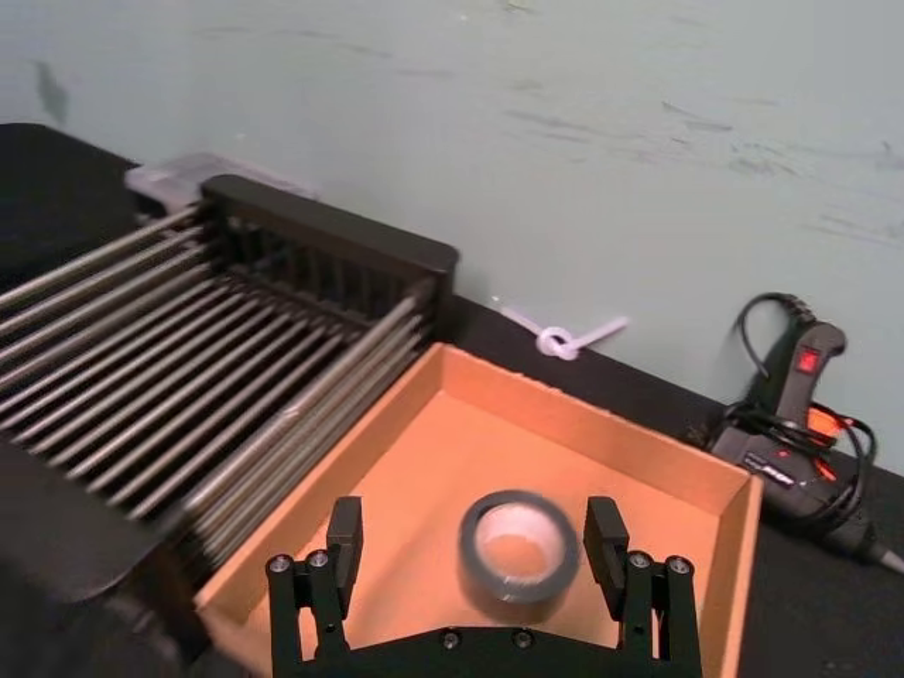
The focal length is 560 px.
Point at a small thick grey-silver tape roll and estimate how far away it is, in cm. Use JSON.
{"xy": [503, 593], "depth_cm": 24.8}
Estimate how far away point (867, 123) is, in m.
0.269
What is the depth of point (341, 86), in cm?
43.7
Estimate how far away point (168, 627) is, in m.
0.218
